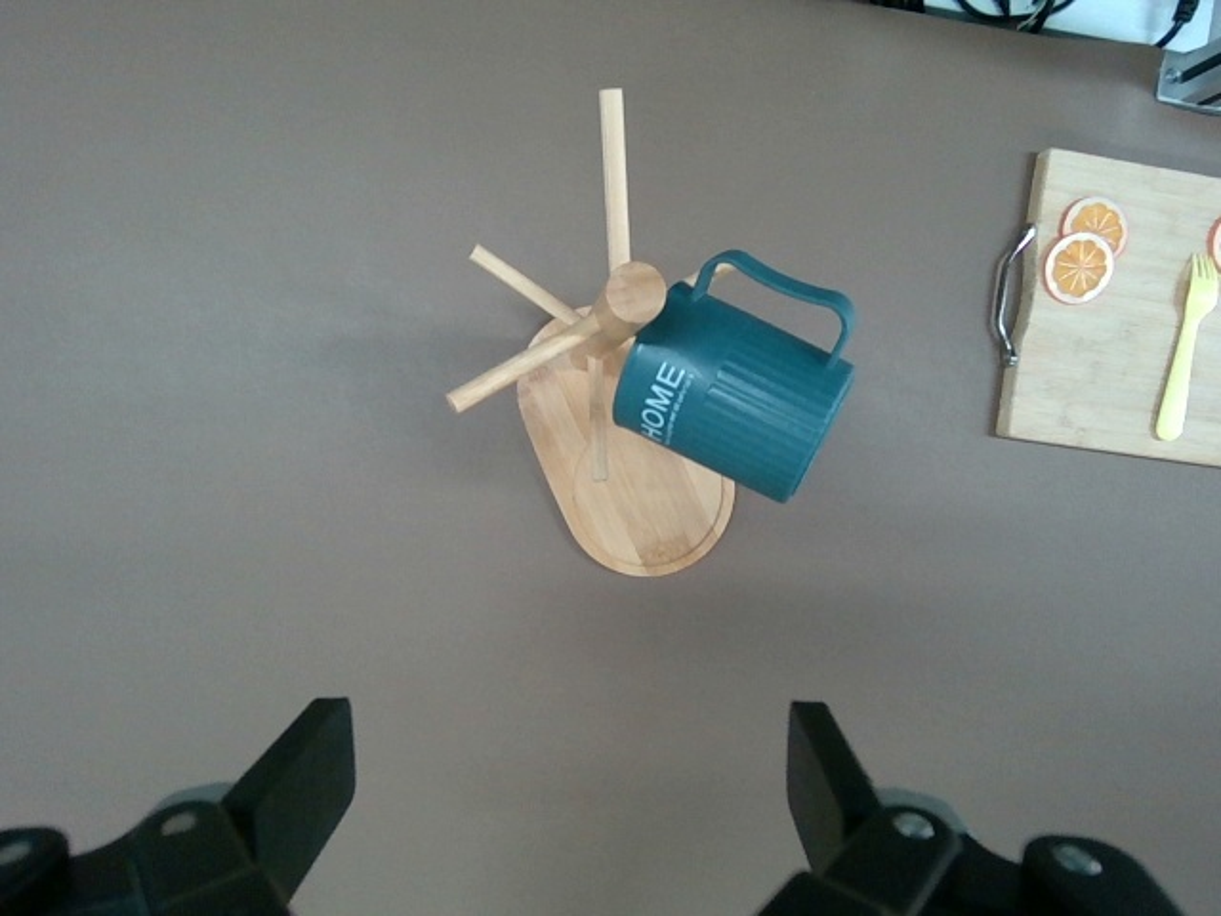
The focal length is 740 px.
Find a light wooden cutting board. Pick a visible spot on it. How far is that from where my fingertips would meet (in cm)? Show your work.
Where the fingertips would meet: pixel (569, 745), depth ≈ 16.4 cm
Light wooden cutting board: pixel (1082, 386), depth ≈ 61.4 cm
Ahead = object depth − fingertip depth = 61.4 − 16.4 = 45.0 cm
Right of the fingertips ≈ 40.1 cm
Down from the fingertips ≈ -12.9 cm
Distance = √(ahead² + right² + down²) = √(45.0² + 40.1² + (-12.9)²) = 61.6 cm
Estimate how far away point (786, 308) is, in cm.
59.7
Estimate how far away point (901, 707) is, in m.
0.631
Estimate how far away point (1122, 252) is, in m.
0.611
